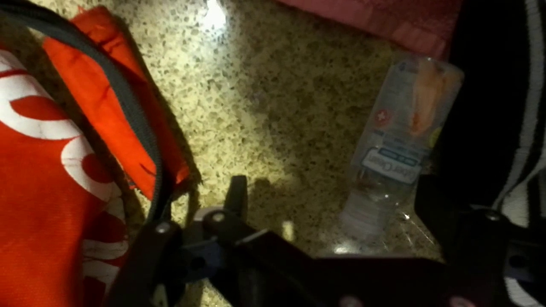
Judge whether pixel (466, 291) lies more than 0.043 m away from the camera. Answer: yes
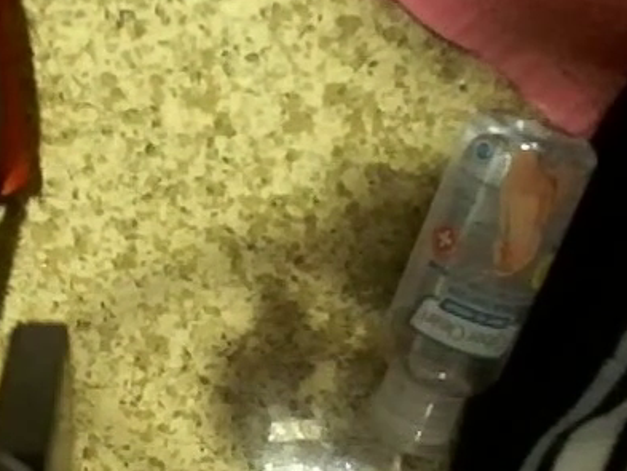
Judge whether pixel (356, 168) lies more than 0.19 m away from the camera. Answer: yes
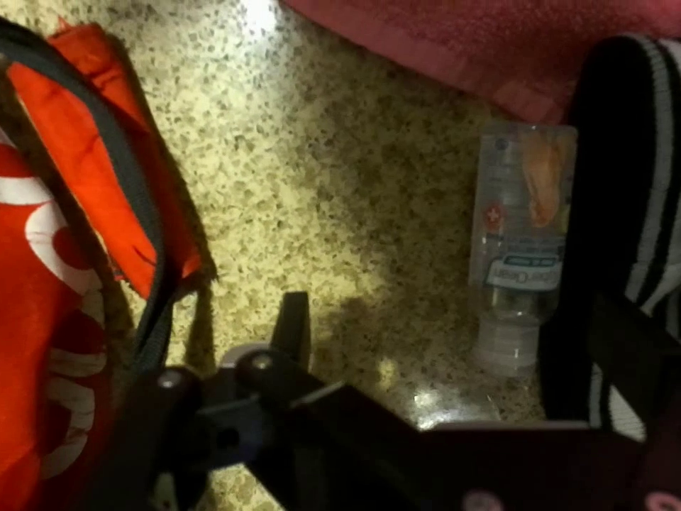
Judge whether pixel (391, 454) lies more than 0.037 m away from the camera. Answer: yes
